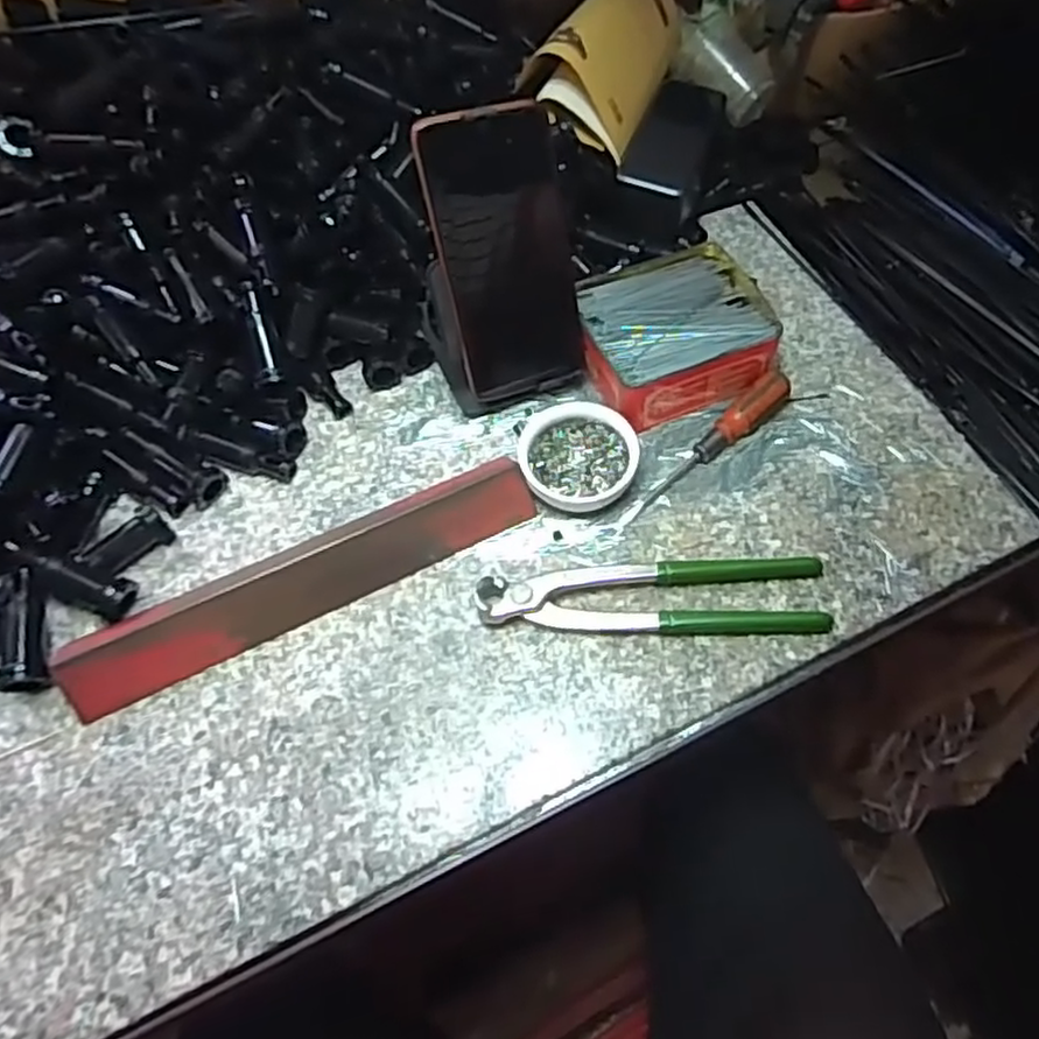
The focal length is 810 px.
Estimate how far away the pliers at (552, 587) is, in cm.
46.3
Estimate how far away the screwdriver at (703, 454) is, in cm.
51.7
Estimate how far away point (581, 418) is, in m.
0.496
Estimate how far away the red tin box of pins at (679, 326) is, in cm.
55.5
